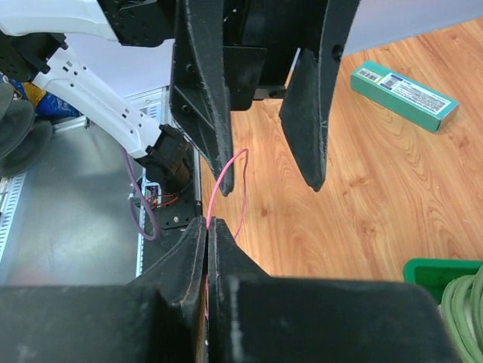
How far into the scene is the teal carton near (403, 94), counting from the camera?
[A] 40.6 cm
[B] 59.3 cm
B
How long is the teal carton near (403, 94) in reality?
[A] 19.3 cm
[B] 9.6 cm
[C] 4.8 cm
A
